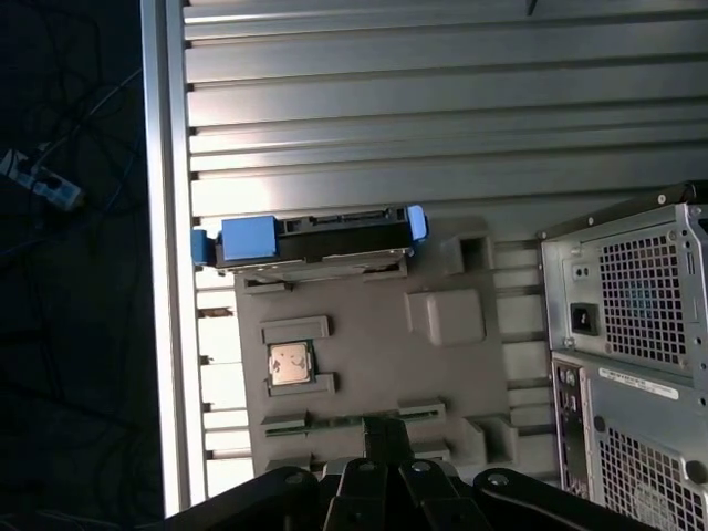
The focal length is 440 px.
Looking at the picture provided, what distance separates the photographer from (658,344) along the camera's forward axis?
0.26m

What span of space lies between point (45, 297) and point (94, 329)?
0.511 ft

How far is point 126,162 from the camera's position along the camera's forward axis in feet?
3.89

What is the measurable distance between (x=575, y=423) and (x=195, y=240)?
11.87 inches

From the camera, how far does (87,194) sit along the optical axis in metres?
1.17

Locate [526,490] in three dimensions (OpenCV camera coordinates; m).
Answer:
(0.040, 0.051, 0.102)

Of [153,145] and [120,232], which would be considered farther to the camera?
[120,232]

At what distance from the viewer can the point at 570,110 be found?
1.266ft

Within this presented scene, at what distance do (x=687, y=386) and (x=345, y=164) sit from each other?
0.928 ft

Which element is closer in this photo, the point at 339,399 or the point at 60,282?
the point at 339,399

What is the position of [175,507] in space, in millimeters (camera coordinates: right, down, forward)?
(-148, 195, 358)

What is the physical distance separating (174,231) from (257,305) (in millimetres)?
98

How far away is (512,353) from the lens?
0.37 meters

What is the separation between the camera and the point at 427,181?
38.0cm

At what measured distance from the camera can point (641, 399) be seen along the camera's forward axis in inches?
9.98

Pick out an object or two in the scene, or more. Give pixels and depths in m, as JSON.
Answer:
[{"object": "processor chip", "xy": [290, 363], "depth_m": 0.354}, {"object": "disk", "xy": [315, 237], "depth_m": 0.221}, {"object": "grey fixture plate", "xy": [365, 333], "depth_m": 0.365}]

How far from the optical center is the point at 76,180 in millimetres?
1175

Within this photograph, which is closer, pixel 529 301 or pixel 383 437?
pixel 383 437
